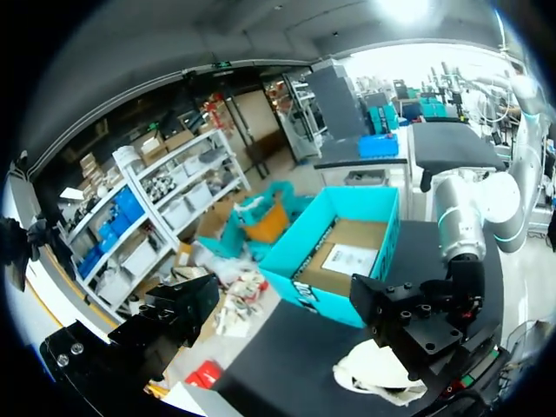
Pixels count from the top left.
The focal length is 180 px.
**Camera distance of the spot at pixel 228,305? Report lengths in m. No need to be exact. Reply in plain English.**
From the viewpoint of this photo, the spot at pixel 228,305 is 1.4 m away.

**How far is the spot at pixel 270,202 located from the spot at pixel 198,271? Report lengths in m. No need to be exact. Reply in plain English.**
From the spot at pixel 270,202 to the spot at pixel 198,271 it is 1.0 m.

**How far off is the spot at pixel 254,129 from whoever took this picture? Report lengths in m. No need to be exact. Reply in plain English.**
Measured from the camera, the spot at pixel 254,129 is 3.5 m away.

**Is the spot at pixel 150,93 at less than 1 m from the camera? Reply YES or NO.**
NO

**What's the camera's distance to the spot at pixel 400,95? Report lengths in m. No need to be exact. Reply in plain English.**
Measured from the camera, the spot at pixel 400,95 is 3.6 m away.

